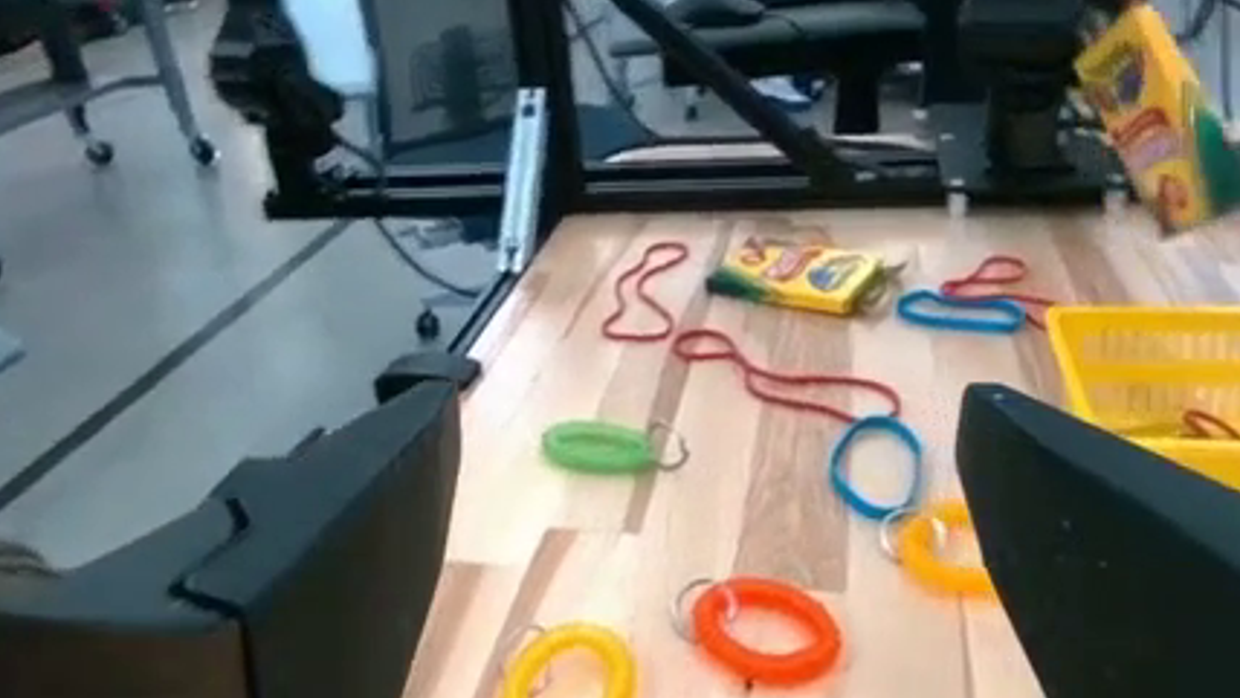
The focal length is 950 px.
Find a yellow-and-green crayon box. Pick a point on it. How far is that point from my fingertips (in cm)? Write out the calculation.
Where the fingertips would meet: pixel (711, 419), depth ~ 10.9 cm
Yellow-and-green crayon box: pixel (1137, 79), depth ~ 42.2 cm
Forward = object depth - fingertip depth = 42.2 - 10.9 = 31.3 cm
Right of the fingertips ~ 22.2 cm
Down from the fingertips ~ -9.9 cm
Total distance = sqrt(forward**2 + right**2 + down**2) = sqrt(31.3**2 + 22.2**2 + (-9.9)**2) = 39.6 cm
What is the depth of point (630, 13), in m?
0.70
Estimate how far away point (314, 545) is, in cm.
6.8
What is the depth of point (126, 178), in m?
4.03
